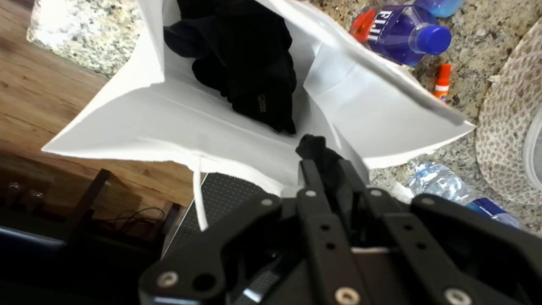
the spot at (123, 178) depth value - 147.0 centimetres
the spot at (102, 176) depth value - 139.7 centimetres
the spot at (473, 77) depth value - 43.4 centimetres
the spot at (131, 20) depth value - 43.7 centimetres
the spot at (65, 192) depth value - 144.9 centimetres
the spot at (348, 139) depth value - 24.0 centimetres
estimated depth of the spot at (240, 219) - 10.9 centimetres
